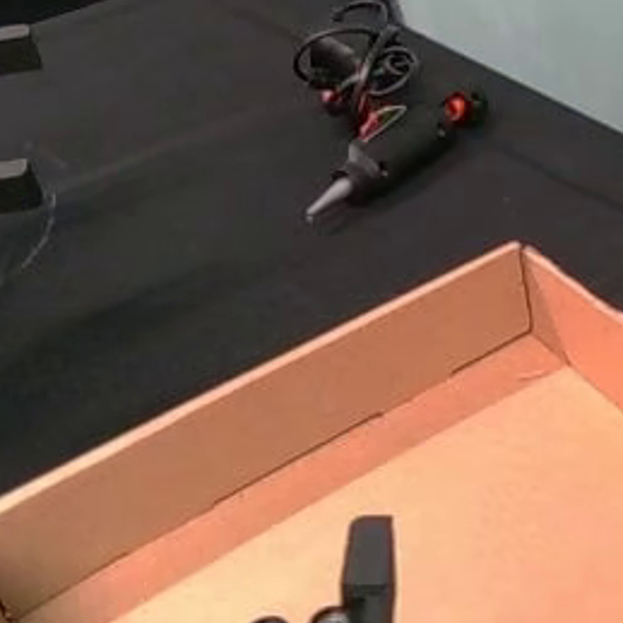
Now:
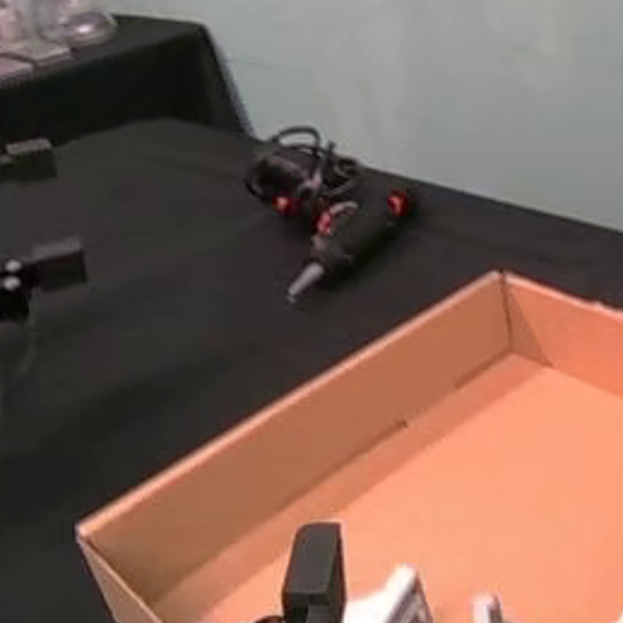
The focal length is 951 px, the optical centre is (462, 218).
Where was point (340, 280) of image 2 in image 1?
[372, 198]
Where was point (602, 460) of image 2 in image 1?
[593, 517]
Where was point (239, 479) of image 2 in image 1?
[155, 477]
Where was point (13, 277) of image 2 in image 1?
out of view
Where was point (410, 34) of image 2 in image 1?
out of view
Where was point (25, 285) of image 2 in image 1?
out of view
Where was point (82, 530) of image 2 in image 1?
out of view
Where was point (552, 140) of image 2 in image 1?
out of view
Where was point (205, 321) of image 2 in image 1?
[219, 230]
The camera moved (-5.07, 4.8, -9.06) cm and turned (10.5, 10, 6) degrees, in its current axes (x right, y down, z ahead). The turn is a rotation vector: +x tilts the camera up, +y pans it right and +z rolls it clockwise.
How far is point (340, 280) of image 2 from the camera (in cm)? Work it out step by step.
Same point in image 1: (372, 198)
Lens distortion: small
Without the rotation = (372, 198) rotated by (-10.5, -10, -6) degrees = (205, 395)
Parallax in x = 205 − 340 = -135 px
Pixels from centre = 205 − 462 = -257 px
Depth = (focal length × move right − pixels from centre × move ahead) ÷ parallax = (951 × (-5.07) − (-257) × (-9.06)) ÷ (-135) = (-4821.57 − 2328.42) ÷ (-135) = -7149.99 ÷ (-135) = 53.0 cm
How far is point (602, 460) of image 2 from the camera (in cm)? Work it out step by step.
Same point in image 1: (593, 517)
Lens distortion: small
Without the rotation = (593, 517) rotated by (-10.5, -10, -6) degrees = (472, 710)
Parallax in y = 710 − 460 = 250 px
Pixels from centre = 710 − 218 = 492 px
Depth = (focal length × move down − pixels from centre × move ahead) ÷ parallax = (951 × 4.8 − 492 × (-9.06)) ÷ 250 = (4564.8 − (-4457.52)) ÷ 250 = 9022.32 ÷ 250 = 36.1 cm
